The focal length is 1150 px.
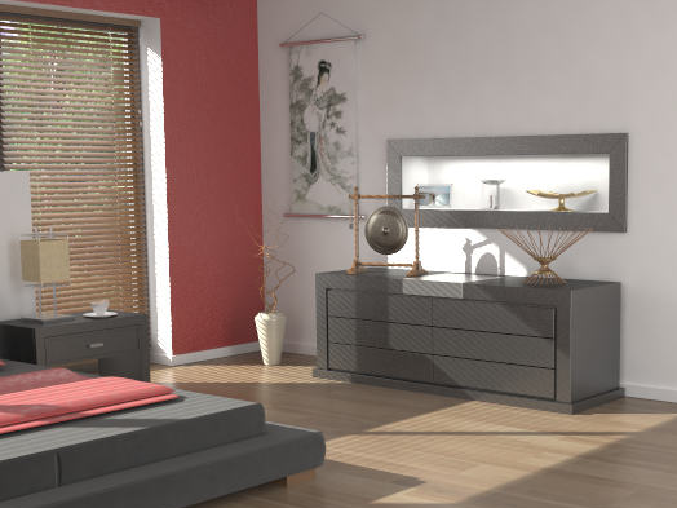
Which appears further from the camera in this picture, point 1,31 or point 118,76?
point 118,76

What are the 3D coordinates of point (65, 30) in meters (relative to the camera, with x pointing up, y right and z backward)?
(1.27, -1.55, -6.74)

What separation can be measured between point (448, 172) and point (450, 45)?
0.78 metres

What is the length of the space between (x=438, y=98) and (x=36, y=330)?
2.58m

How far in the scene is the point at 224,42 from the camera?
24.2 feet

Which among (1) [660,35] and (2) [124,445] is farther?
(1) [660,35]

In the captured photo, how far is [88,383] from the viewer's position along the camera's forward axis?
15.1 ft

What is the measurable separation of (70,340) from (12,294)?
490 mm

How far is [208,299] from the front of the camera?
7.36 meters

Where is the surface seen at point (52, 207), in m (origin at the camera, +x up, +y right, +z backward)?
(0.26, -1.64, -6.72)

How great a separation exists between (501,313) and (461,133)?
1.27 metres

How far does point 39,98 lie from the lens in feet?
21.7

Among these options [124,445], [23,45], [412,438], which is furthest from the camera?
[23,45]

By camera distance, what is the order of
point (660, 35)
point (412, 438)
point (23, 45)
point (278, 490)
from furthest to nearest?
point (23, 45), point (660, 35), point (412, 438), point (278, 490)

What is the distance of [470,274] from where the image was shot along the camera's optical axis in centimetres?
639

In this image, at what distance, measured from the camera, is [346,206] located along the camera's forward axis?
715 centimetres

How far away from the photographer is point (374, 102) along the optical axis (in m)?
6.97

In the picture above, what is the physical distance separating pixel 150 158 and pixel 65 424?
3.30m

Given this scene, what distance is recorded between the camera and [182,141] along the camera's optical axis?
23.5 feet

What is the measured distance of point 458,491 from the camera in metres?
4.21

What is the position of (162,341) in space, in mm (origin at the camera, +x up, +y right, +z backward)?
(-551, -1096, -7212)

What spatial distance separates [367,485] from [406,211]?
9.07 feet

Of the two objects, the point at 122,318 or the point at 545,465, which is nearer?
the point at 545,465
